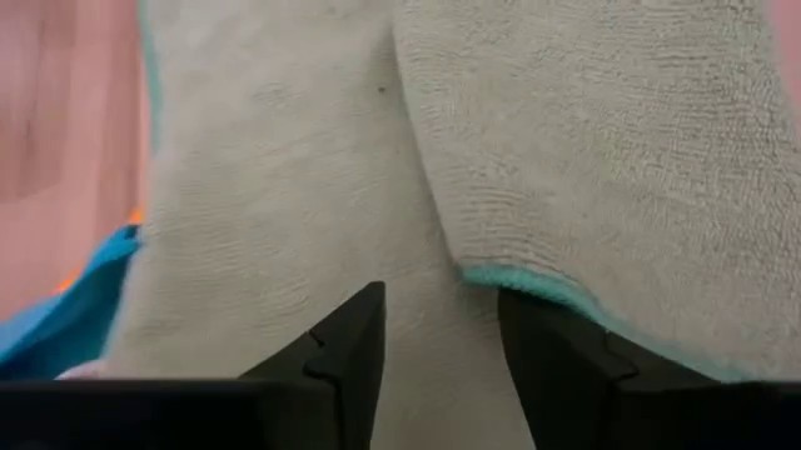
What's the straight-line gap from fingertip to the blue towel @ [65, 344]?
around 0.147 m
